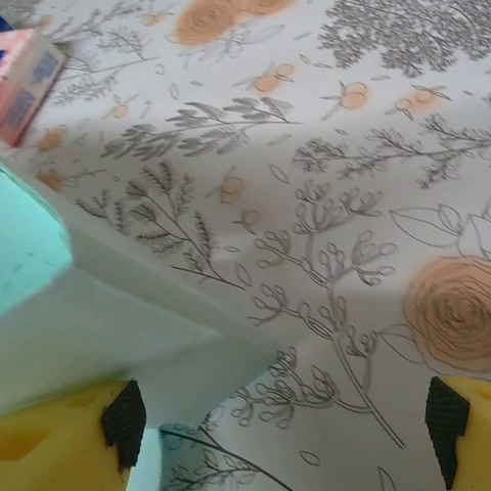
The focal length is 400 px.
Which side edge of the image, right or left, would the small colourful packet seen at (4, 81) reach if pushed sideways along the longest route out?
right
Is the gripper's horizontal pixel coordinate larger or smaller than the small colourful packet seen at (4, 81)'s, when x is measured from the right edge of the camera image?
smaller
